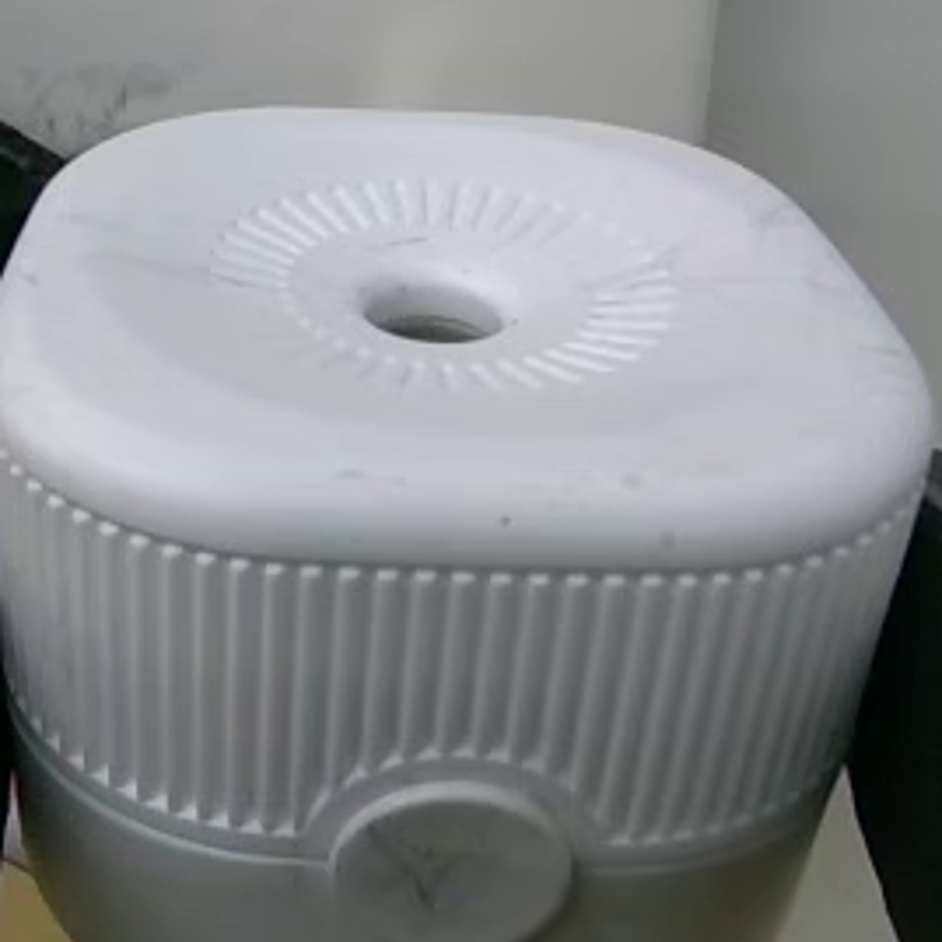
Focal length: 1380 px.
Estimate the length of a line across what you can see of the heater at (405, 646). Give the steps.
Real size ~ 4.9 cm
Endpoints: (1, 646), (873, 646)
Apparent size = 873 - 1 = 872 px
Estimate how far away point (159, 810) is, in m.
0.075
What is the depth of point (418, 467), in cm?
6.7
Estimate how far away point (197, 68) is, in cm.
12.8
